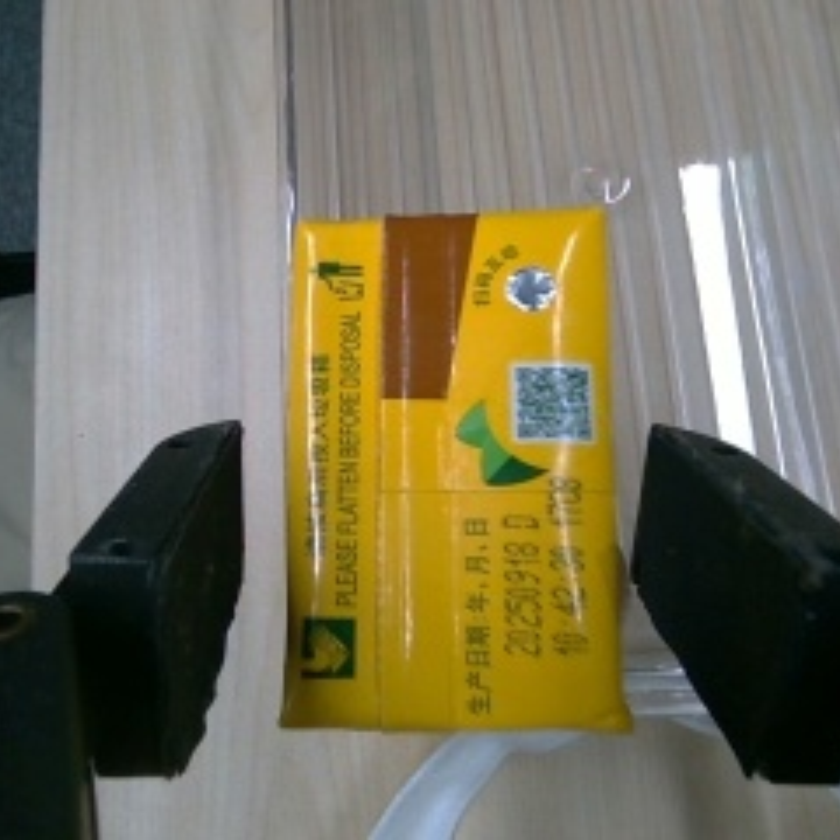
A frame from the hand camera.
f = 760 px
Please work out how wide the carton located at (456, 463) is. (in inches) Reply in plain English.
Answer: The physical width of the carton located at (456, 463) comes out to 1.5 in.
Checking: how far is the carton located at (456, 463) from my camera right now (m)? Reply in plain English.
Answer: The carton located at (456, 463) sits 0.089 m from the camera.
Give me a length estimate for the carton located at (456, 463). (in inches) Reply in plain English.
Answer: Measured along its longest side, the carton located at (456, 463) is about 2.4 in.
